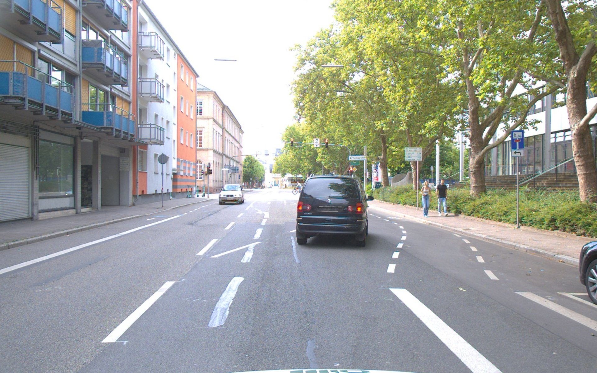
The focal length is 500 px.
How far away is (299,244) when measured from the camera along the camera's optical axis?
1268cm

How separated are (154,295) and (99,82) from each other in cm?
2097

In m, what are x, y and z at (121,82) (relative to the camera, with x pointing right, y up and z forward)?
(-9.27, 4.91, 25.60)

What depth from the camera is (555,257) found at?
457 inches

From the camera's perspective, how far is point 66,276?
8606 mm

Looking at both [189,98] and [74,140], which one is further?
[189,98]

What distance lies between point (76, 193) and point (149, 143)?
439 inches

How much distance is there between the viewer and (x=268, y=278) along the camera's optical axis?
824 cm

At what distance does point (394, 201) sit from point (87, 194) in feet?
69.2

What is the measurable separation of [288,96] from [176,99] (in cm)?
1067

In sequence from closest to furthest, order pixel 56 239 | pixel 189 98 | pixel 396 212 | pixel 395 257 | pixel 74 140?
pixel 395 257 < pixel 56 239 < pixel 74 140 < pixel 396 212 < pixel 189 98

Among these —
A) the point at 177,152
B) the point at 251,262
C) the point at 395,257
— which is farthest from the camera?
the point at 177,152

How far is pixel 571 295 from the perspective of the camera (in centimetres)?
728

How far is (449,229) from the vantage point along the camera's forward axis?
725 inches

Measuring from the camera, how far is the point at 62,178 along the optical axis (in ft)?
73.9

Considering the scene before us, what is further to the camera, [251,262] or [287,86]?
[287,86]

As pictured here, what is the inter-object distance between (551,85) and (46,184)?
2142 cm

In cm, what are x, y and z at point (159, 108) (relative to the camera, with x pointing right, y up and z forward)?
(-1059, 527, 3690)

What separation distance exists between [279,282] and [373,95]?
3489cm

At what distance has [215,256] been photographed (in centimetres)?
1050

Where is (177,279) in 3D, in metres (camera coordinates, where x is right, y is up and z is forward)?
(-2.02, -1.47, 8.05)

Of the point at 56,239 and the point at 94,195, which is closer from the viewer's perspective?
the point at 56,239

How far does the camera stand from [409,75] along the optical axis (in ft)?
80.4
